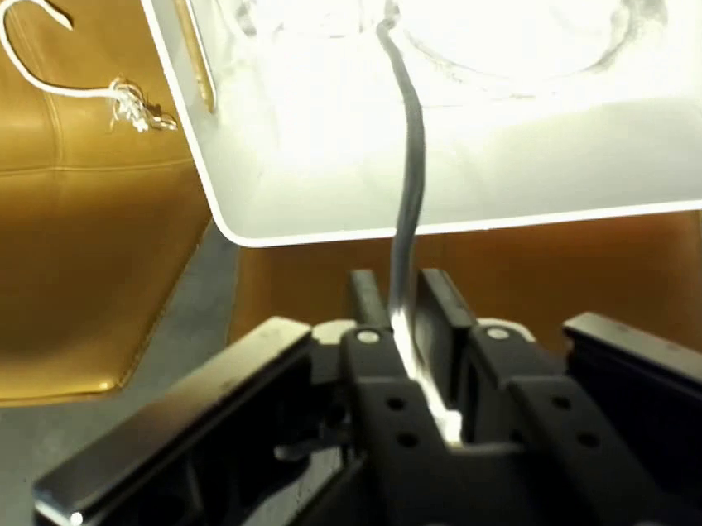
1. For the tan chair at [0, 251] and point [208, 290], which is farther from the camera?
Point [208, 290]
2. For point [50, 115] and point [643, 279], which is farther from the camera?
Point [50, 115]
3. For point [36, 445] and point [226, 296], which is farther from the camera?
Point [226, 296]
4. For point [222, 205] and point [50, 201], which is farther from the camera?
Point [50, 201]
